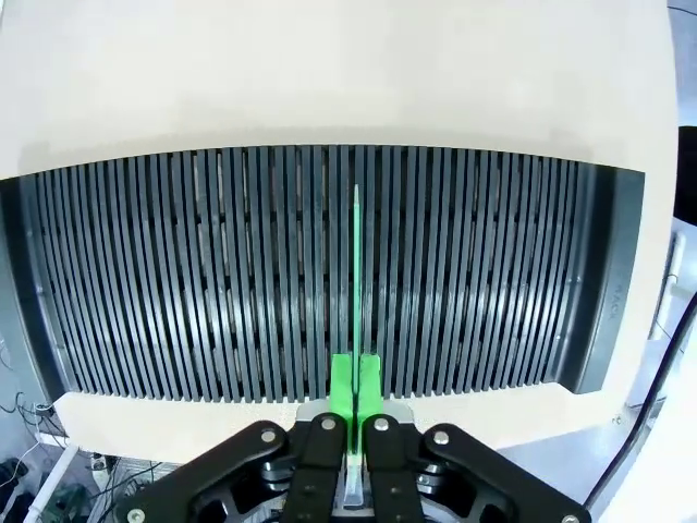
Estimate depth: the surface at (314, 229). Use mm. A rough figure will do. Use a full sentence. -> The image puts the surface at (314, 229) at a depth of 240 millimetres.
What's the camera's distance to the surface at (82, 99)? Use mm. A rough figure will do. Tell me briefly. -> The surface at (82, 99) sits 214 millimetres from the camera.
Depth check: which is nearer the camera, the surface at (476, 52) or the surface at (390, 466)? Use a full sentence. -> Checking the surface at (476, 52) against the surface at (390, 466), the one with less depth is the surface at (390, 466).
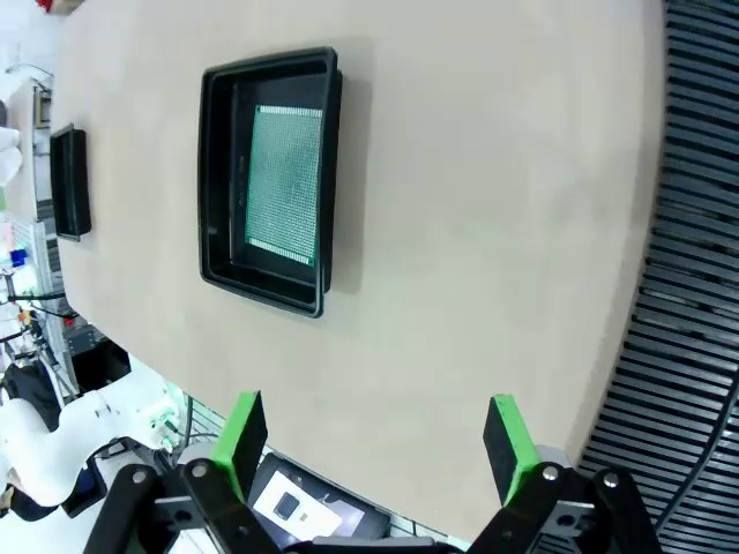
Estimate depth: the small white label at pixel (280, 503). Use mm. A rough figure will do. Use a full sentence. -> The image puts the small white label at pixel (280, 503) at a depth of 592 millimetres.
What's the camera's distance to the surface at (602, 122)? Use mm. A rough figure will do. Tell me briefly. -> The surface at (602, 122) sits 191 millimetres from the camera.
Depth check: which is nearer the camera, the surface at (351, 200) or the surface at (40, 472)? Use a full sentence. -> Checking the surface at (351, 200) against the surface at (40, 472), the one with less depth is the surface at (351, 200).
